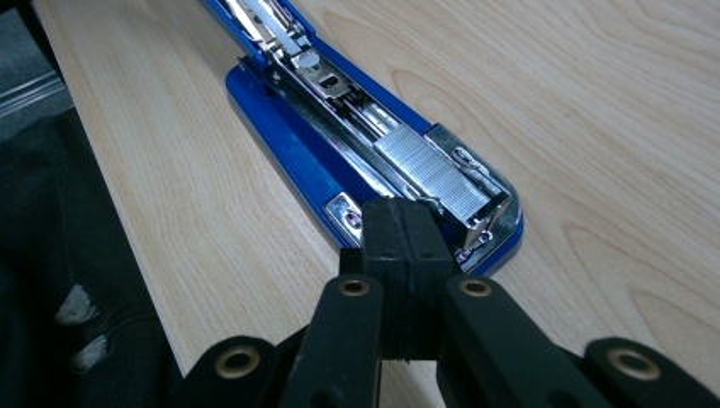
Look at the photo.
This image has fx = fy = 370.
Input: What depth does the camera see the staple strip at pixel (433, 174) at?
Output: The estimated depth of the staple strip at pixel (433, 174) from the camera is 10.1 cm.
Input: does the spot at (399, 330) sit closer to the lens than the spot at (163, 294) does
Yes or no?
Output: yes
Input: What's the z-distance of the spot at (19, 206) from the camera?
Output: The distance from the camera to the spot at (19, 206) comes out to 22.4 cm.
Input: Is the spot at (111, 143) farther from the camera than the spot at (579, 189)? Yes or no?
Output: yes
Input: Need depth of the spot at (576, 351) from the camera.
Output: The camera sees the spot at (576, 351) at a depth of 11.1 cm.
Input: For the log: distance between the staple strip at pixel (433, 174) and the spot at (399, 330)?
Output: The estimated distance from the spot at (399, 330) to the staple strip at pixel (433, 174) is 4.3 cm.
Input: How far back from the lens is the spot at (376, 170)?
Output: From the lens, the spot at (376, 170) is about 11.6 cm away.
